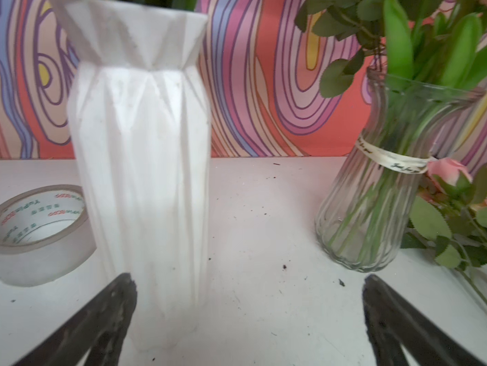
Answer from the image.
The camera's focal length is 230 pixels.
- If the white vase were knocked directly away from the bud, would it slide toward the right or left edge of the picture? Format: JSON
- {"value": "left"}
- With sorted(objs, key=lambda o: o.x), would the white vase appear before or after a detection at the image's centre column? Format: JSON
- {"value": "before"}
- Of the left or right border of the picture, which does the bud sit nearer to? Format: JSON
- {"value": "right"}
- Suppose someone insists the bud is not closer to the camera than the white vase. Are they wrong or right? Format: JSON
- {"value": "right"}
